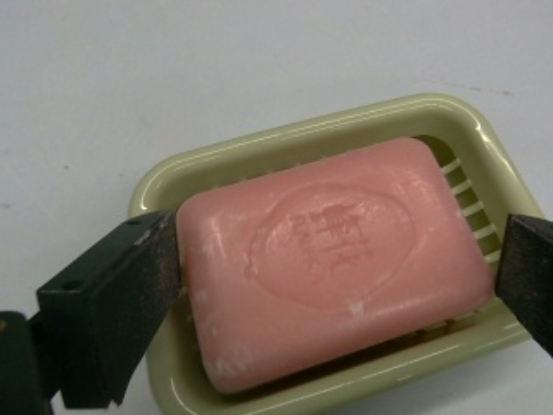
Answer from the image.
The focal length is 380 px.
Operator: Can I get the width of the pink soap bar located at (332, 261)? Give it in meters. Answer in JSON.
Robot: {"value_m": 0.050}
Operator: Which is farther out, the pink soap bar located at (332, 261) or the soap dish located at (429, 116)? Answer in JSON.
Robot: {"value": "soap dish"}
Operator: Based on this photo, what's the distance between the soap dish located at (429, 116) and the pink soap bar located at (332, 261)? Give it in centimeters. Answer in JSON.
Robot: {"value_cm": 6.9}
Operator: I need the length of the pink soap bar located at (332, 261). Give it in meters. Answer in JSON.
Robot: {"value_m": 0.074}
